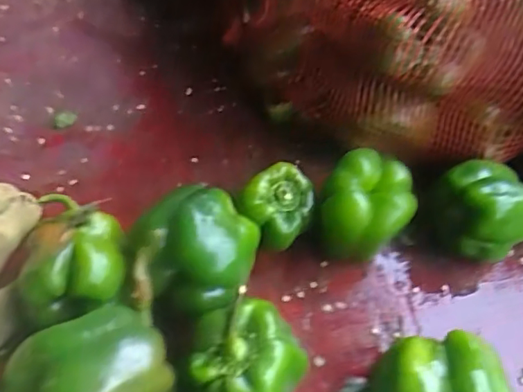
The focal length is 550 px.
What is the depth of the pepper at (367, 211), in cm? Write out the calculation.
Edge pixels: (365, 148), (365, 260)
Actual size ≈ 9.3 cm
Size in the image = 260 − 148 = 112 px
Depth = focal length × actual size / size in the image = 550 × 9.3 / 112 = 45.7 cm
